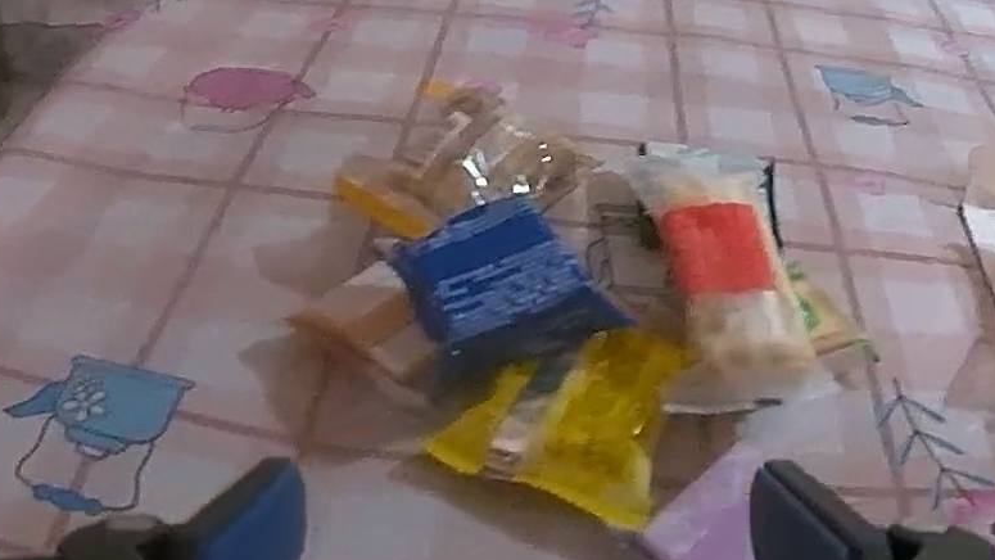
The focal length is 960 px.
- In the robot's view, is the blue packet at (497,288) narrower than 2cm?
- No
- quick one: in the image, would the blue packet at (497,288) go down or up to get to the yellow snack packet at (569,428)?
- Down
